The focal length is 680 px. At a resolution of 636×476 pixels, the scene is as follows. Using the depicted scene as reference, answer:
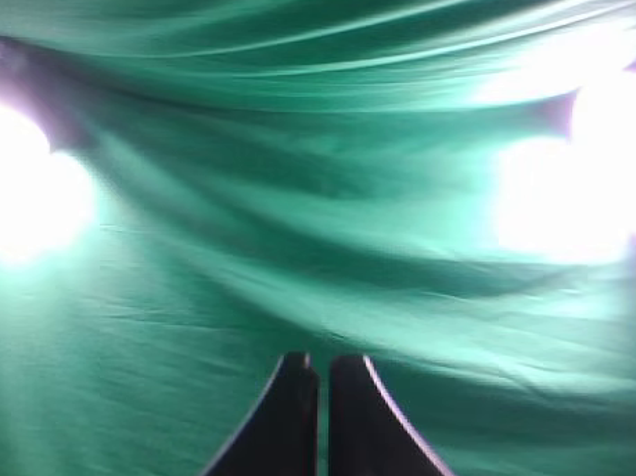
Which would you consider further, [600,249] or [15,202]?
[15,202]

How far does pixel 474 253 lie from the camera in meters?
0.744

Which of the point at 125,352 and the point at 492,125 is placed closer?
the point at 492,125

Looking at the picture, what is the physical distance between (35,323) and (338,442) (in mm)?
916

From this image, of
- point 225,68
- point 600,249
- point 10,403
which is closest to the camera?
point 600,249

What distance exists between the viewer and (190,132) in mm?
888

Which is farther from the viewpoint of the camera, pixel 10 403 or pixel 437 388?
pixel 10 403

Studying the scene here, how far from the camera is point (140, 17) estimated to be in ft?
2.507

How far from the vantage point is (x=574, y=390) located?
0.680 m

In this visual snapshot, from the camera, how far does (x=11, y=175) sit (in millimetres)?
961

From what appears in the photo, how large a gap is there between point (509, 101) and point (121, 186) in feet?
1.677

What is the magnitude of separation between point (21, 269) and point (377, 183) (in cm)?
50.7

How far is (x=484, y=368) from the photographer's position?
0.710 meters

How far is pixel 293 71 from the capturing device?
0.768m

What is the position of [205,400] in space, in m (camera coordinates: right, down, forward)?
(-0.134, 0.194, 0.830)

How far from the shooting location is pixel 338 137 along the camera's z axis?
82.3 cm

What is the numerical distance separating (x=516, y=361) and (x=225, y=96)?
1.520ft

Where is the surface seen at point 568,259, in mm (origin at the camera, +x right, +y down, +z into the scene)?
(262, 22, 714)

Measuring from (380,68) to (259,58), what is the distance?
0.465ft

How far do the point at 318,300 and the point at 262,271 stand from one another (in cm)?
8.3

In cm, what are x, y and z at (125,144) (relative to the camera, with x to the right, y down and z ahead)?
(-26.0, -12.6, 91.5)

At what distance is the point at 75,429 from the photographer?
2.894ft

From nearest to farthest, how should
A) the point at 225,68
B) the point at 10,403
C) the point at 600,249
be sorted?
the point at 600,249
the point at 225,68
the point at 10,403
